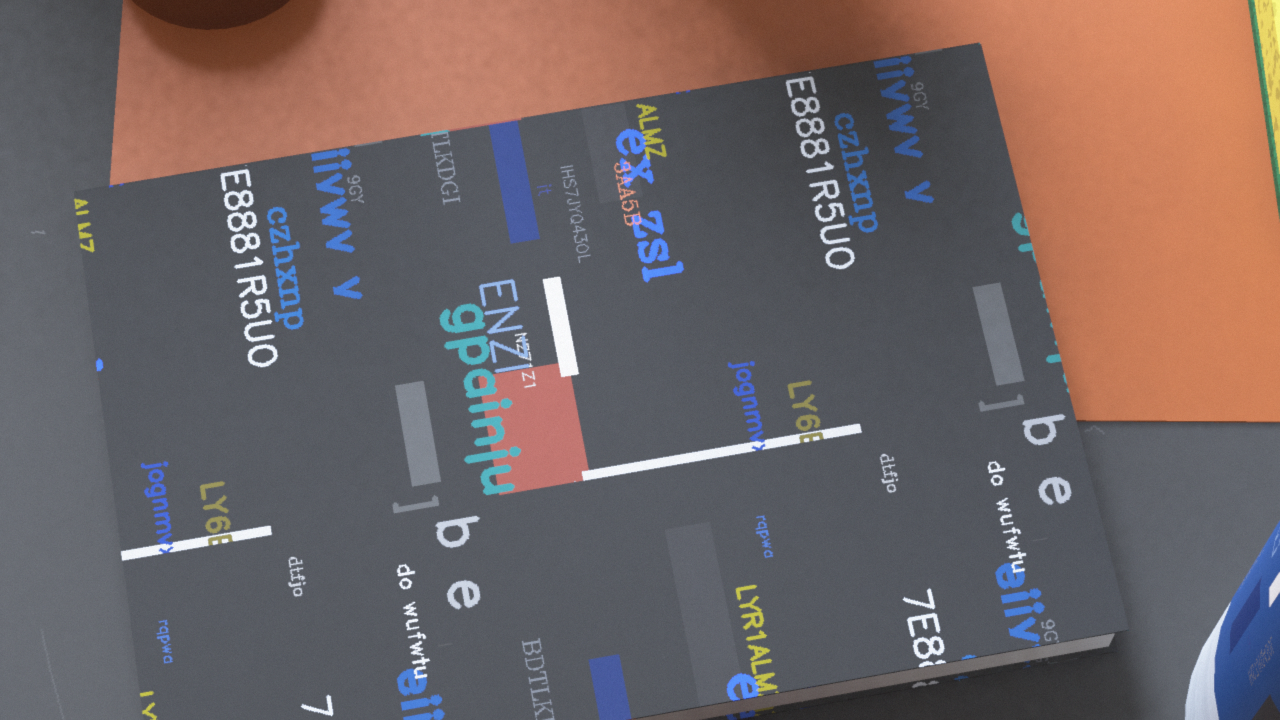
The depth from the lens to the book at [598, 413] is 763 millimeters.
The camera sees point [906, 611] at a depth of 746 millimeters.
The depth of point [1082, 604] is 747 millimeters.
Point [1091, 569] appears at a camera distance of 750 millimeters.
